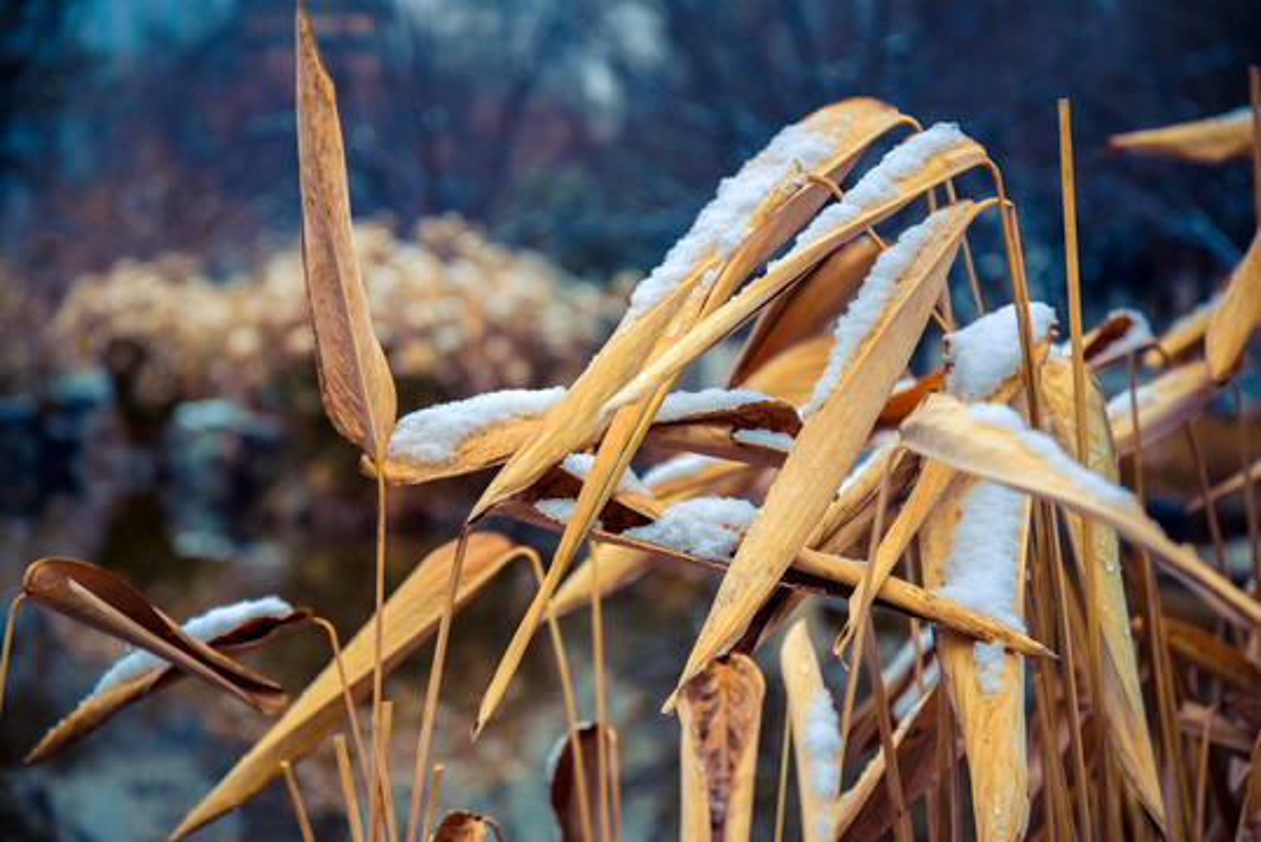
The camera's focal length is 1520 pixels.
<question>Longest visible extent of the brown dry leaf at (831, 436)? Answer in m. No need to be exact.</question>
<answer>My estimate is 0.25 m.</answer>
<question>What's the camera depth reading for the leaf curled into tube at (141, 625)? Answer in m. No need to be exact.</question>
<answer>Roughly 0.77 m.</answer>
